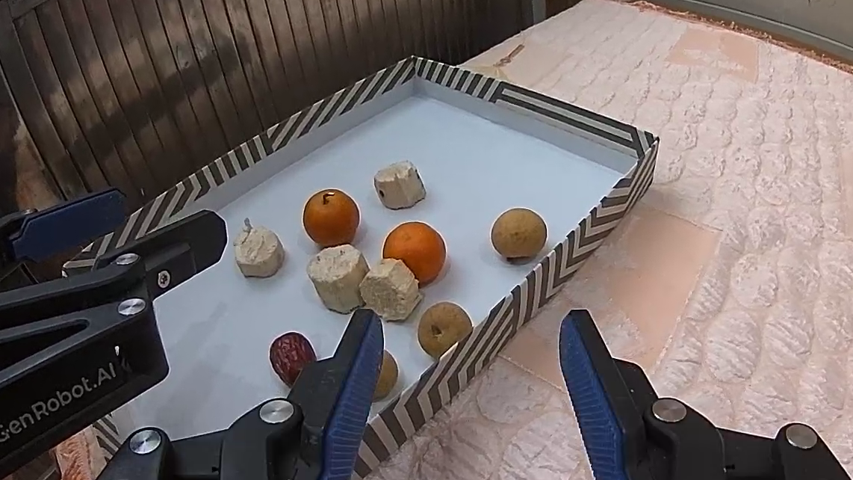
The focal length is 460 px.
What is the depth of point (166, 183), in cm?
38.0
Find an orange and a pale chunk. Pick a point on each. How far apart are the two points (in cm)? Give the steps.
Orange: pixel (416, 243), depth ≈ 22.2 cm
Pale chunk: pixel (337, 270), depth ≈ 21.9 cm
Gap in the image plane ≈ 4.1 cm
Depth gap = 22.2 - 21.9 = 0.3 cm
Total distance = √(gap in the image plane² + depth gap²) = √(4.1² + 0.3²) = 4.1 cm
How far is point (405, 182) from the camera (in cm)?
27.3
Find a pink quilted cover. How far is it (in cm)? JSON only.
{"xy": [810, 263], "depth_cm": 21.4}
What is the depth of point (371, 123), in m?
0.365
